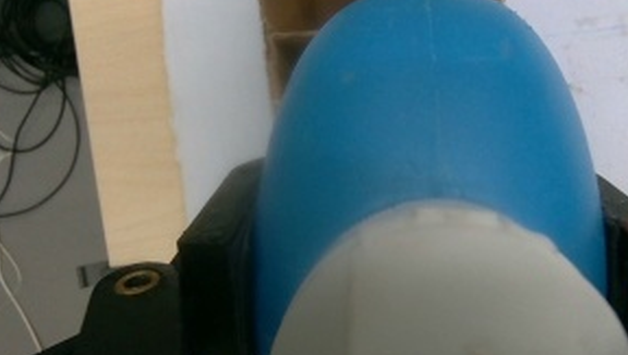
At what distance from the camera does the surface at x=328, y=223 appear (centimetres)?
About 6.7 centimetres.

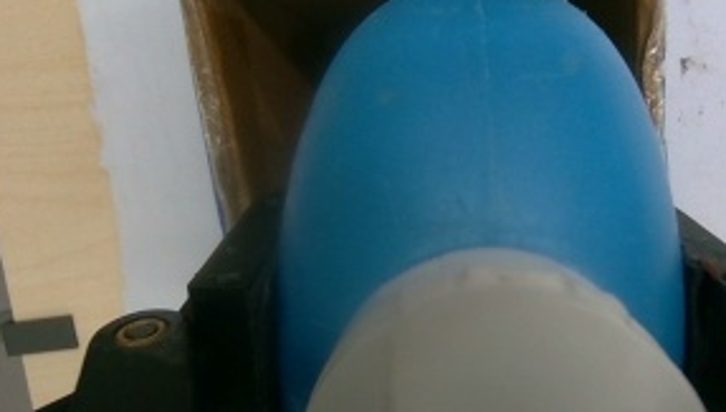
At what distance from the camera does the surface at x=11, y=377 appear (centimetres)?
About 112.3 centimetres.

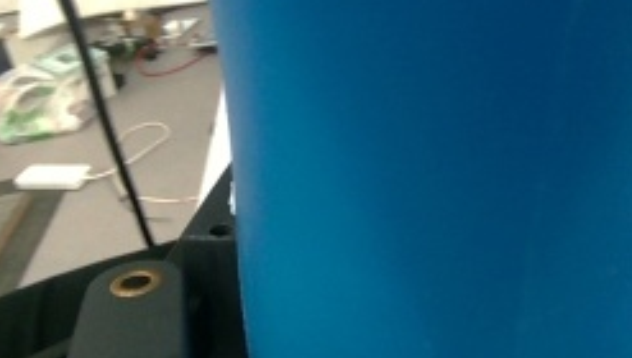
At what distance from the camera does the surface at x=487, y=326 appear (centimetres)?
About 5.3 centimetres.

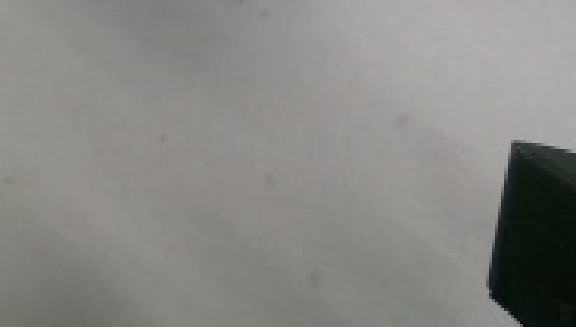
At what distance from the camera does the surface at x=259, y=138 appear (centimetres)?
About 13.0 centimetres.

